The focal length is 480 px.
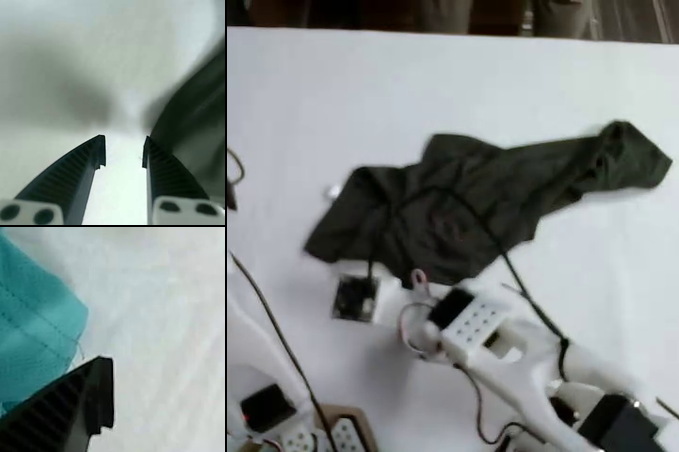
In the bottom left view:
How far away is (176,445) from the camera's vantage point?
0.641 ft

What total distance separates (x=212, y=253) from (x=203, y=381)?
0.05m

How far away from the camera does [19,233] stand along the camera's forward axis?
15.6cm

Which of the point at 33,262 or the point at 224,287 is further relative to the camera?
the point at 224,287

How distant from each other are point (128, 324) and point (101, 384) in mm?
47

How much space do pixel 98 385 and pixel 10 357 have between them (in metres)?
0.03

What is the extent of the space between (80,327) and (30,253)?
0.03 m

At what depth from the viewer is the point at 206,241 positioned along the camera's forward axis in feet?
0.51

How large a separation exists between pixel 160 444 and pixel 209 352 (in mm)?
46

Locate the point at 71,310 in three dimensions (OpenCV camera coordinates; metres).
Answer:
(-0.013, -0.009, 0.146)

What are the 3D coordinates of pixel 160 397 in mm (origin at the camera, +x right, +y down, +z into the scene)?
(19, 22, 184)

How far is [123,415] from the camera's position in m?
0.19

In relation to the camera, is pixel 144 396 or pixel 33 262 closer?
pixel 33 262

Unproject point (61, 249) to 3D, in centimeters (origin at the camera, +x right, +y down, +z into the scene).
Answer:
(-1.7, -3.0, 15.8)

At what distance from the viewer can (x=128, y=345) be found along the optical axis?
0.17 metres

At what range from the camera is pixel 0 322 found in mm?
134

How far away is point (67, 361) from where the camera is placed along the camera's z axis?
157 mm

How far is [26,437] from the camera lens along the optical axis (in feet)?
0.33

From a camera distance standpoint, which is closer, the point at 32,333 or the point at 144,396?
the point at 32,333

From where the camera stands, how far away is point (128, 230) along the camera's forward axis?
15.4 cm
